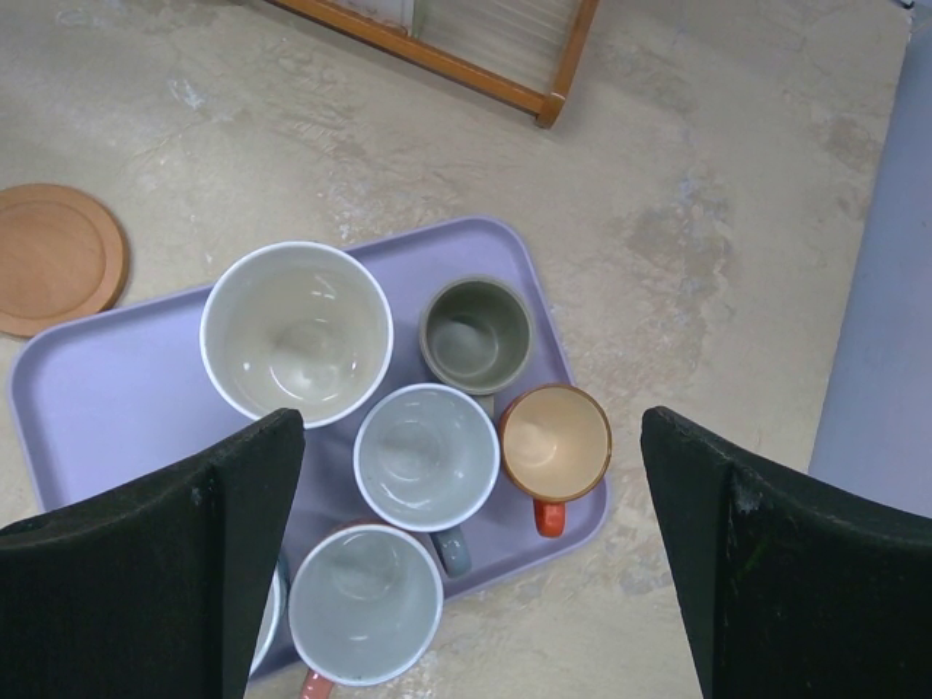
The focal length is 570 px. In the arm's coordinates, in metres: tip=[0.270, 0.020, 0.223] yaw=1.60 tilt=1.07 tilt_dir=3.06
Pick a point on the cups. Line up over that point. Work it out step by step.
Cups: at (296, 332)
Spot straight below the gripper: (412, 438)
Offset right in the picture ≈ -0.065 m
Offset up in the picture ≈ 0.057 m
Picture right, in the arm's axes = (cos(yaw), sin(yaw)) = (cos(1.60), sin(1.60)) = (-0.029, 1.000)
Picture up, in the arm's axes = (-sin(yaw), cos(yaw)) = (-1.000, -0.029)
Move = offset right · picture right + offset up · picture up = -0.065 · (-0.029, 1.000) + 0.057 · (-1.000, -0.029) = (-0.055, -0.067) m
Target = tip + move = (0.270, 0.020) + (-0.055, -0.067) = (0.215, -0.047) m
Length of the move = √((-0.055)² + (-0.067)²) = 0.087 m
Lined up before the move (within 0.02 m)? 0.087 ≥ 0.02, so no
